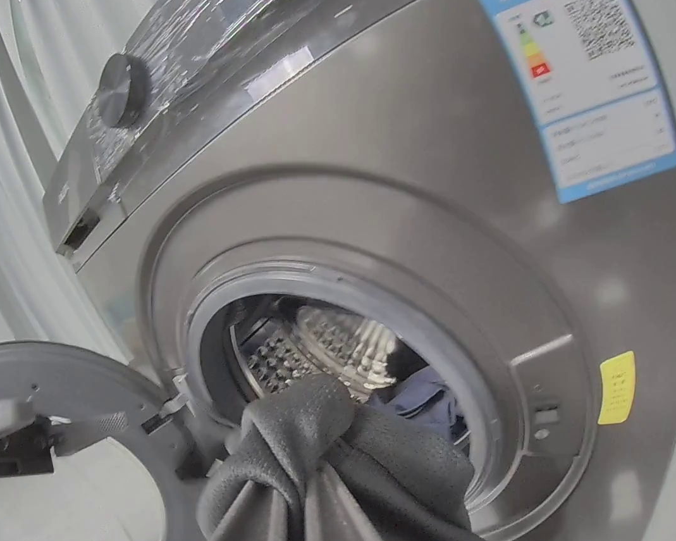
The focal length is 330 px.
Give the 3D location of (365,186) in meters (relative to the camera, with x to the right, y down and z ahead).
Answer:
(0.016, -0.047, 0.186)

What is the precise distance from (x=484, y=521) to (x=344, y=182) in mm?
335

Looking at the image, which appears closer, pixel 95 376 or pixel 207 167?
pixel 207 167

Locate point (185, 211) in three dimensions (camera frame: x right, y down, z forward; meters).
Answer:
(-0.121, -0.049, 0.244)

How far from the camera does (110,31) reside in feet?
2.54

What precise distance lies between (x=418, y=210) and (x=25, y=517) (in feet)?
1.76

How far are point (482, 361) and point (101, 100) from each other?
0.35m

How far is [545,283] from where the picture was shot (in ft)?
0.55

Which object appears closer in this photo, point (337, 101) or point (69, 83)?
point (337, 101)

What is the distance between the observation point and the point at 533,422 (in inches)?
8.10

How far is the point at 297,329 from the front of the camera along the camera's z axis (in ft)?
2.24

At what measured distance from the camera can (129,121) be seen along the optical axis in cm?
20.6

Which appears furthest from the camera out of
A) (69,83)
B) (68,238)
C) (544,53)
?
(69,83)

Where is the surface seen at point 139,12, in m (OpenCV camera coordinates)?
(-0.568, -0.803, 0.728)

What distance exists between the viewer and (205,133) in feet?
0.66

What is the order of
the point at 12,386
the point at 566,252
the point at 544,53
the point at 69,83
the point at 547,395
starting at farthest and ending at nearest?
the point at 69,83
the point at 12,386
the point at 547,395
the point at 566,252
the point at 544,53

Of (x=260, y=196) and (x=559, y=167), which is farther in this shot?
(x=260, y=196)

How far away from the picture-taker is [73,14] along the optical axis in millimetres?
776

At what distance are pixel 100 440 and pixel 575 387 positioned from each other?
46.5cm

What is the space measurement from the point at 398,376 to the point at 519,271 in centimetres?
52.4

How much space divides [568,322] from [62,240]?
1.662ft

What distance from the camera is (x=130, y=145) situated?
8.69 inches

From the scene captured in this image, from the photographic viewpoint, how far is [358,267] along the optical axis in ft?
0.70
